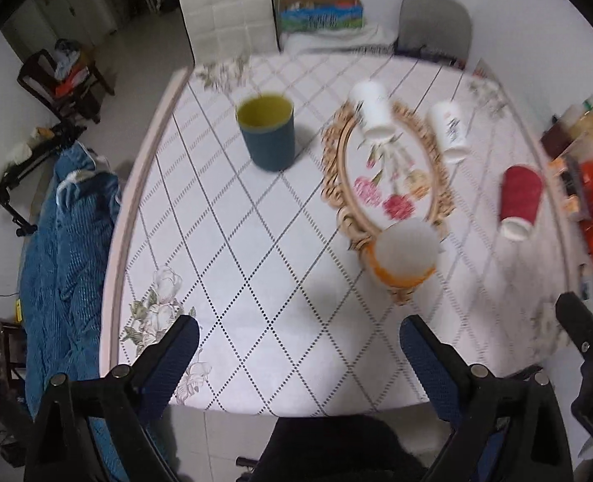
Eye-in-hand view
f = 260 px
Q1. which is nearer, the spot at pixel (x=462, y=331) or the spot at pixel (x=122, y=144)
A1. the spot at pixel (x=462, y=331)

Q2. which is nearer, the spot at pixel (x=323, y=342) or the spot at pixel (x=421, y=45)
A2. the spot at pixel (x=323, y=342)

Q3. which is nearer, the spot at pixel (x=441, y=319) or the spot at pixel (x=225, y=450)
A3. the spot at pixel (x=441, y=319)

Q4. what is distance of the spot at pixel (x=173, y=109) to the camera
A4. approximately 43.6 centimetres

